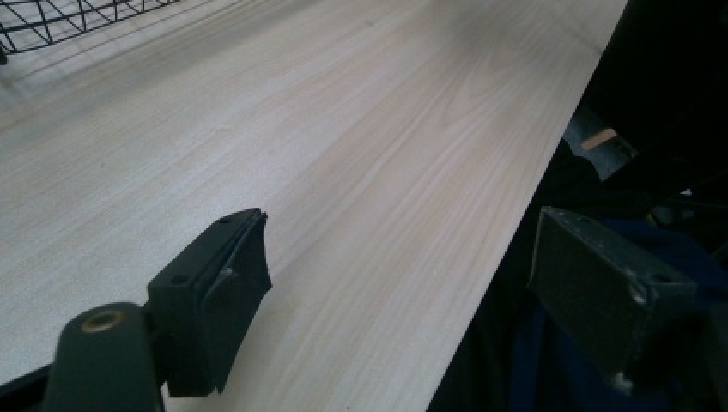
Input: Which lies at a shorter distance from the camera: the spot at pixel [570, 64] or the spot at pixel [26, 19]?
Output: the spot at pixel [26, 19]
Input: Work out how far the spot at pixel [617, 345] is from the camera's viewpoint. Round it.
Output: about 3 inches
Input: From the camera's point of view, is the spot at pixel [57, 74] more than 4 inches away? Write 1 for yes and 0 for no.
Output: 1
